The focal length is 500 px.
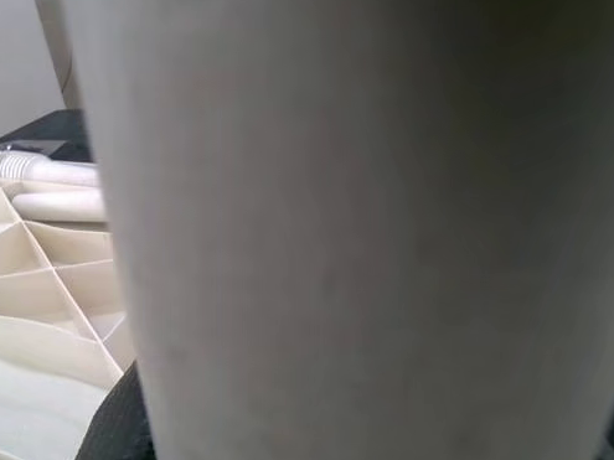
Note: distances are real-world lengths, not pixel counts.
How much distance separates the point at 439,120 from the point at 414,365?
0.025 m

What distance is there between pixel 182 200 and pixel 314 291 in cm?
1.6

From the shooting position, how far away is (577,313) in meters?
0.052

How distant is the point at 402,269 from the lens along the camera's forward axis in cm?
4.8

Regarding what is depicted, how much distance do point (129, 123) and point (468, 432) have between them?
49 mm

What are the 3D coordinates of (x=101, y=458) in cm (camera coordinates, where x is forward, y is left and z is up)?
(5.9, 2.5, -2.8)

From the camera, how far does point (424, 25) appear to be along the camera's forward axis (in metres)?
0.042

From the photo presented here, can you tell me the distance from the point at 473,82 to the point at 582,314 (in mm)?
27

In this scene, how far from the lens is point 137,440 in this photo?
62 mm

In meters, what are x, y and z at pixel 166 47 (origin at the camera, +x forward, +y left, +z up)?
(0.046, 0.013, 0.017)

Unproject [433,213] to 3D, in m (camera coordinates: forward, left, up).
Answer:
(0.046, -0.011, 0.001)

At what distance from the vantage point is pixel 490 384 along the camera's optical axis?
0.176ft

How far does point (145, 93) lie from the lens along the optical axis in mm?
49

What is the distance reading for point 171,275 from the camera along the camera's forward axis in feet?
0.182

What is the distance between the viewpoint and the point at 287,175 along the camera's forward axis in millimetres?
47

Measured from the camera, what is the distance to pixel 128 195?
5.6 centimetres
